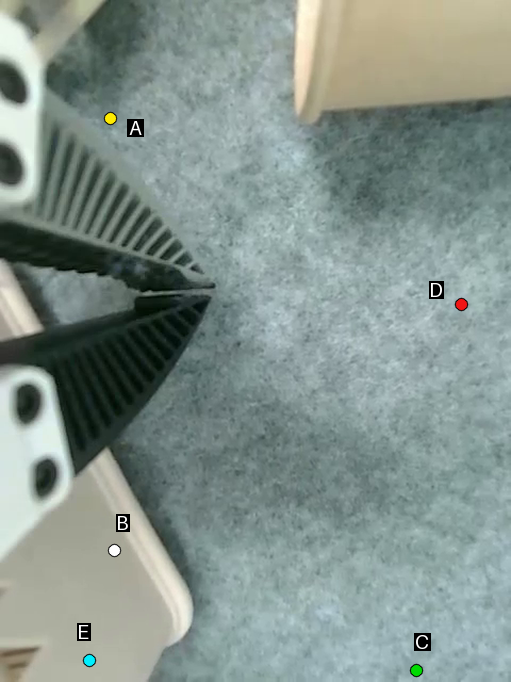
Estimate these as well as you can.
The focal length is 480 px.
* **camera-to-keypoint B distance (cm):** 14
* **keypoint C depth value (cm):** 15
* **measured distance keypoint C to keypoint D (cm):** 12
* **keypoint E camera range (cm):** 11
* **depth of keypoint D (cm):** 12
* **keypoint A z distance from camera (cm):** 13
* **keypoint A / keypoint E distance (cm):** 13
